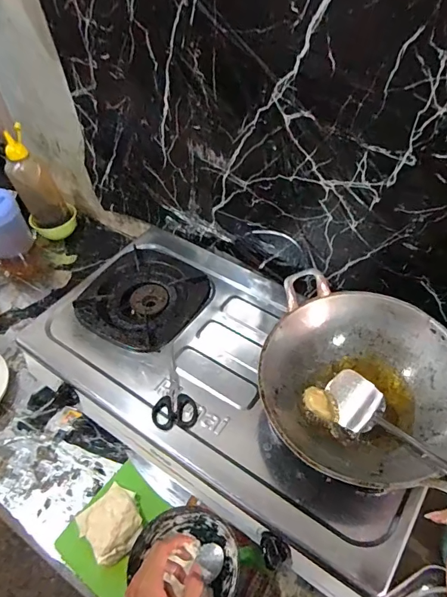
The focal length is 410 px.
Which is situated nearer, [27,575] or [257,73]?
[257,73]

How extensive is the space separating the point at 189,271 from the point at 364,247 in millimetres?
334

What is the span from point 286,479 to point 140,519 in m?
0.24

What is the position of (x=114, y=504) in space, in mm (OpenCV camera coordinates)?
(-168, 322, 627)

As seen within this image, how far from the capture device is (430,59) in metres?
0.46

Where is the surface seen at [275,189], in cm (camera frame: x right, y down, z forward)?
(8.9, -17.8, 70.0)

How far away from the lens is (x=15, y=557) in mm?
1219

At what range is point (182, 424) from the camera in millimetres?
619

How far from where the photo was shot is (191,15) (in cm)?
60.3

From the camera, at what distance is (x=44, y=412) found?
2.514 feet

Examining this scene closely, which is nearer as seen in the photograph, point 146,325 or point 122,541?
point 122,541

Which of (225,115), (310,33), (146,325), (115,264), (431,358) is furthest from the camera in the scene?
(115,264)

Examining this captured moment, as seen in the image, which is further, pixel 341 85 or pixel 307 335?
pixel 307 335

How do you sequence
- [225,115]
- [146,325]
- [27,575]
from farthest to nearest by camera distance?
[27,575], [146,325], [225,115]

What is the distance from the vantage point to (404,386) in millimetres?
594

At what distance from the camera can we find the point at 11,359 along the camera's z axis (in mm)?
839

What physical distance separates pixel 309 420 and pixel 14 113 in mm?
952

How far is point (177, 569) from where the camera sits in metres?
0.51

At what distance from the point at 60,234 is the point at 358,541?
3.049ft

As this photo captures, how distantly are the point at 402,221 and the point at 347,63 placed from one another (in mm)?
219

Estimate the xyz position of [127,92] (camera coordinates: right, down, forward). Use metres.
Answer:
(-0.167, -0.359, 0.769)

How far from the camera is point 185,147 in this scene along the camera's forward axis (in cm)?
76.6

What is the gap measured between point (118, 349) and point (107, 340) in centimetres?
2.7
